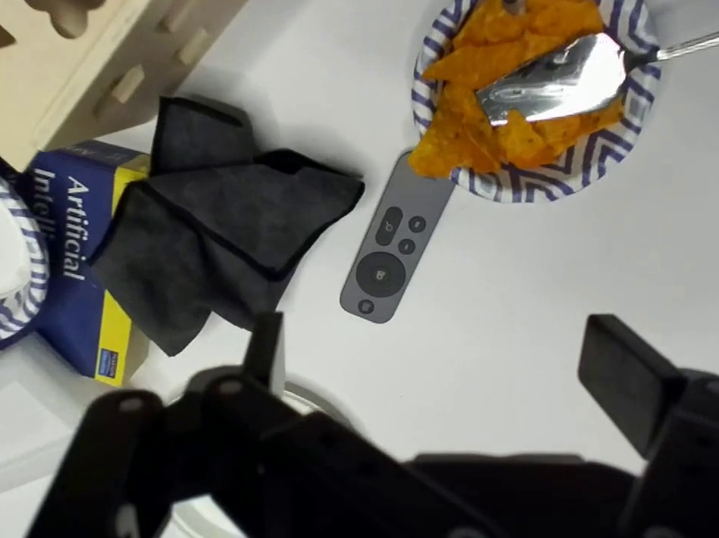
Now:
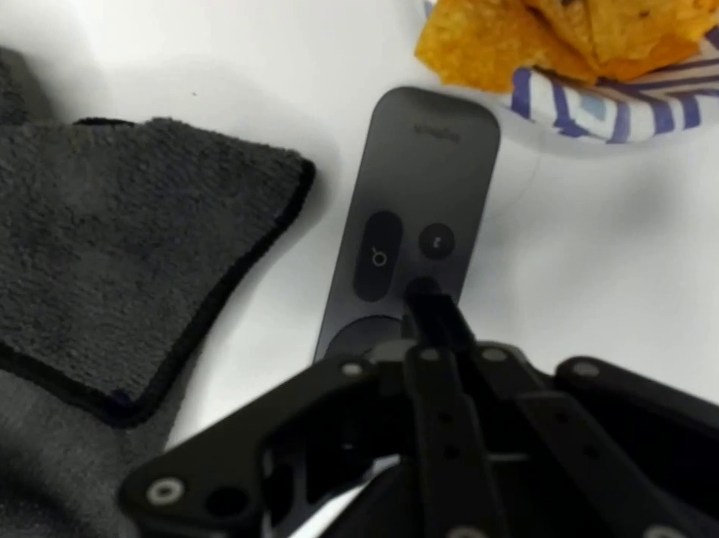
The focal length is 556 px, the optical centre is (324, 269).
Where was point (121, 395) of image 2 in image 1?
[272, 268]
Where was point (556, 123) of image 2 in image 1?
[470, 190]
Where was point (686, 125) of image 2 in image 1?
[526, 201]
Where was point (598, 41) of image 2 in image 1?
[508, 148]
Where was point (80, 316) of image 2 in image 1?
[261, 237]
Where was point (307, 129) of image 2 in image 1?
[366, 163]
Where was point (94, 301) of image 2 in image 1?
[266, 231]
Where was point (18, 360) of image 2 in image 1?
[238, 251]
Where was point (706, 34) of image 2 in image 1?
[567, 149]
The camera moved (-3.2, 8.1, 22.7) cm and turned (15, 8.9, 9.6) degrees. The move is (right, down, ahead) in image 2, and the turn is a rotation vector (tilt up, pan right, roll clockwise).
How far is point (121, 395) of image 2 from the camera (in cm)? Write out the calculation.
Same point in image 1: (272, 268)
Lens distortion: small
With the camera's turn undone = (272, 268) rotated by (-15, -8.9, -9.6) degrees = (192, 436)
Shift in x = 192 - 121 = 71 px
Pixels from centre = 192 - 324 = -132 px
Depth = (focal length × move right - pixels from centre × move ahead) / shift = (556 × (-3.2) - (-132) × 22.7) / 71 = (-1779.2 - (-2996.4)) / 71 = 1217.2 / 71 = 17.1 cm
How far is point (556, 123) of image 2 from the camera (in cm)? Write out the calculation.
Same point in image 1: (470, 190)
Lens distortion: small
With the camera's turn undone = (470, 190) rotated by (-15, -8.9, -9.6) degrees = (377, 321)
Shift in y = 321 - 123 = 198 px
Pixels from centre = 321 - 269 = 52 px
Depth = (focal length × move down - pixels from centre × move ahead) / shift = (556 × 8.1 - 52 × 22.7) / 198 = (4503.6 - 1180.4) / 198 = 3323.2 / 198 = 16.8 cm
